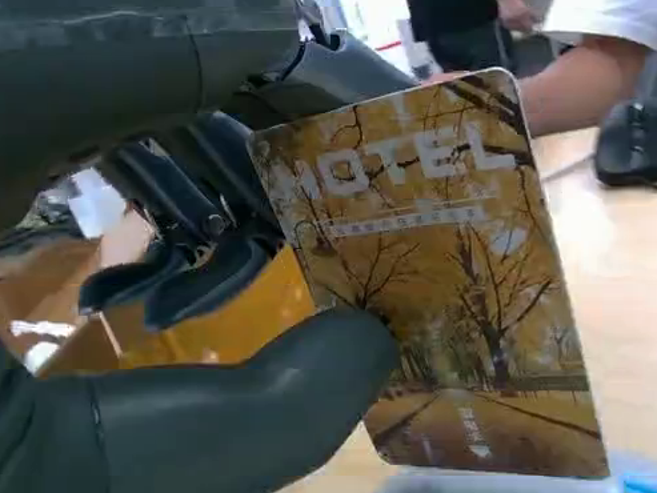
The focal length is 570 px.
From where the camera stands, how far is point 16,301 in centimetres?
32.8

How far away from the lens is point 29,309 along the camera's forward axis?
0.327m

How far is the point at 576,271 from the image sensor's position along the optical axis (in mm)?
258

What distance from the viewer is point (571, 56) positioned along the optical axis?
2.103 feet

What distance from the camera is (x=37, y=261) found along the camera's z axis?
335mm

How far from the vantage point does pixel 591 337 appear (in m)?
0.205

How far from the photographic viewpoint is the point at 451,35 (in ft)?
6.366

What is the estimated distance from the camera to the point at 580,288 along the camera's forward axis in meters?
0.242
